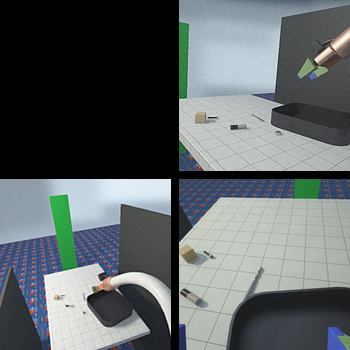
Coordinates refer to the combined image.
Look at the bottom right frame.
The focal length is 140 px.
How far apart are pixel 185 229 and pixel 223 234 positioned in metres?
0.451

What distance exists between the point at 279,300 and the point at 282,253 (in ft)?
0.470

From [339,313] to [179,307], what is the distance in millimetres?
312

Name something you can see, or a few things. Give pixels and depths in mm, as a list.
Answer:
- cube (187,253): 365 mm
- battery (190,296): 293 mm
- bolt (208,254): 382 mm

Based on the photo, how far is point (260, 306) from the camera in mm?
271

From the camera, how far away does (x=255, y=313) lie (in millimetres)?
266

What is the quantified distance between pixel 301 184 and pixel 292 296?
5.539 ft

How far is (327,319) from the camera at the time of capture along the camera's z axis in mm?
244

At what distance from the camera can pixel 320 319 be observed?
0.245 m

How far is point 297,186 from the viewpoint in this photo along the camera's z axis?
5.280ft

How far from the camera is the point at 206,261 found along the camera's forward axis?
0.376m

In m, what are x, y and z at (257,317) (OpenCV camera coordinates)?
(-0.013, 0.098, 0.260)

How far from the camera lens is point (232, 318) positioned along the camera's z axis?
8.57 inches

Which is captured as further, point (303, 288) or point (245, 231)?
point (245, 231)

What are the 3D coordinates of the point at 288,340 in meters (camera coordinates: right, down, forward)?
(0.040, 0.124, 0.230)

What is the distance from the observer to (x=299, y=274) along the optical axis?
31.7cm
